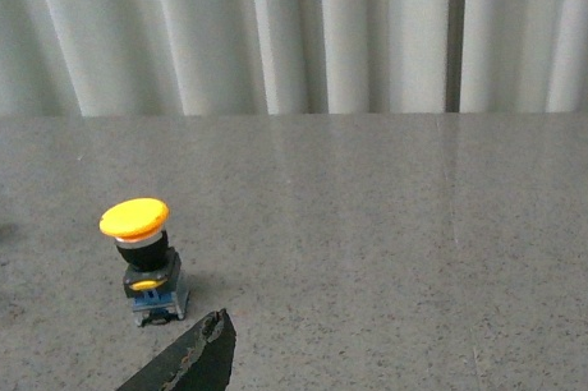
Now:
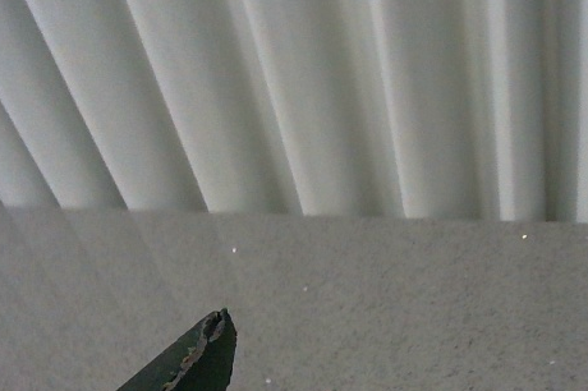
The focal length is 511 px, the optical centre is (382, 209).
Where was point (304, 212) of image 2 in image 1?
[82, 112]
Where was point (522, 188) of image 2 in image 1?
[283, 82]
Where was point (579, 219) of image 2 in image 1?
[331, 110]
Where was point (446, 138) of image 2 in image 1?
[218, 39]
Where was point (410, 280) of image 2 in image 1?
[181, 147]
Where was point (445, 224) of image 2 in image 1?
[219, 115]
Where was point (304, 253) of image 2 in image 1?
[79, 137]
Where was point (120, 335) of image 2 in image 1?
out of view
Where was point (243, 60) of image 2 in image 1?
out of view
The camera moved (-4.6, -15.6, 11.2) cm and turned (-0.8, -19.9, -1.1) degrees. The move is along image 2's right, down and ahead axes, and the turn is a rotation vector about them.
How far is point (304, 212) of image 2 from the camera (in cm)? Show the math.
Same point in image 1: (82, 112)
Lens distortion: small
With the camera's turn undone = (82, 112) rotated by (0.8, 19.9, 1.1) degrees = (288, 113)
Disparity in y = 113 - 212 = -99 px
Pixels from centre = 113 - 209 = -96 px
Depth = (focal length * move down - pixels from centre * move ahead) / disparity = (511 * (-15.6) - (-96) * 11.2) / (-99) = (-7971.6 - (-1075.2)) / (-99) = -6896.4 / (-99) = 69.7 cm
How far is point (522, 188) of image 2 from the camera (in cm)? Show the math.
Same point in image 1: (283, 82)
Lens distortion: small
With the camera's turn undone = (283, 82) rotated by (0.8, 19.9, 1.1) degrees = (465, 75)
Disparity in y = 75 - 188 = -113 px
Pixels from centre = 75 - 209 = -134 px
Depth = (focal length * move down - pixels from centre * move ahead) / disparity = (511 * (-15.6) - (-134) * 11.2) / (-113) = (-7971.6 - (-1500.8)) / (-113) = -6470.8 / (-113) = 57.3 cm
